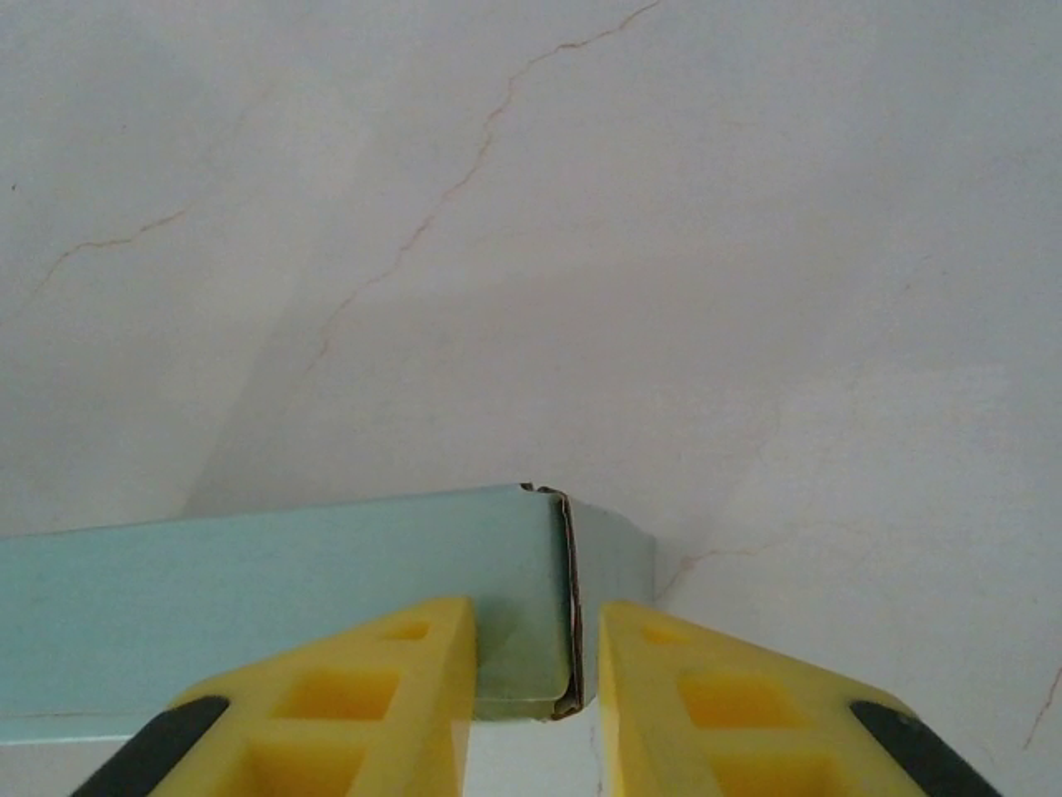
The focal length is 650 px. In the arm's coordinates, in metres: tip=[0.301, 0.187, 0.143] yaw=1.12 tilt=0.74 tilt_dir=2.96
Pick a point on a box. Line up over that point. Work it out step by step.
Box: at (123, 615)
Going straight down, the gripper lands at: (537, 631)
Error right in the picture: about -0.070 m
Error up in the picture: about 0.000 m
Picture right, in the arm's axes = (cos(yaw), sin(yaw)) = (cos(1.12), sin(1.12)) = (0.436, 0.900)
Picture up, in the arm's axes = (-sin(yaw), cos(yaw)) = (-0.900, 0.436)
Move = error right * picture right + error up * picture up = -0.070 * (0.436, 0.900) + 0.000 * (-0.900, 0.436) = (-0.031, -0.063) m
Goal = tip + move = (0.301, 0.187) + (-0.031, -0.063) = (0.270, 0.124) m
Length of the move = sqrt((-0.031)^2 + (-0.063)^2) = 0.070 m
Lined up already (within 0.02 m)? 0.070 >= 0.02, so no
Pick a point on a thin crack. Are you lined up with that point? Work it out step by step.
Thin crack: at (495, 115)
Going straight down, the gripper lands at: (537, 631)
Error right in the picture: about -0.049 m
Error up in the picture: about 0.190 m
Picture right, in the arm's axes = (cos(yaw), sin(yaw)) = (cos(1.12), sin(1.12)) = (0.436, 0.900)
Picture up, in the arm's axes = (-sin(yaw), cos(yaw)) = (-0.900, 0.436)
Move = error right * picture right + error up * picture up = -0.049 * (0.436, 0.900) + 0.190 * (-0.900, 0.436) = (-0.192, 0.039) m
Goal = tip + move = (0.301, 0.187) + (-0.192, 0.039) = (0.109, 0.226) m
Length of the move = sqrt((-0.192)^2 + 0.039^2) = 0.196 m
Lined up (within 0.02 m)? 0.196 >= 0.02, so no
